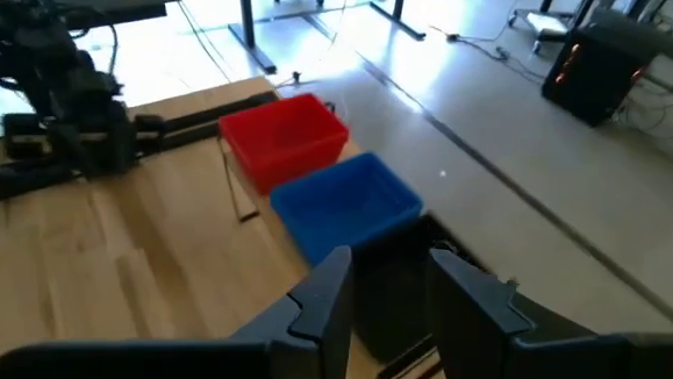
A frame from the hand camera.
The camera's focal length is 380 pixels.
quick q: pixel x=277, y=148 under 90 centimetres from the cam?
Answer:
Yes.
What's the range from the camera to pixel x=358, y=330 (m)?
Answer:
About 0.417 metres from the camera.
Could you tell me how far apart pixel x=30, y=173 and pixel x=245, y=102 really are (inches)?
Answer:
17.5 inches
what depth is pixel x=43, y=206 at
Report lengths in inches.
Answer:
26.8 inches from the camera.
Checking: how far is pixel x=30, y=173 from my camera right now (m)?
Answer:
0.697 metres.
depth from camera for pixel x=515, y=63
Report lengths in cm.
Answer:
That's 306.0 centimetres.
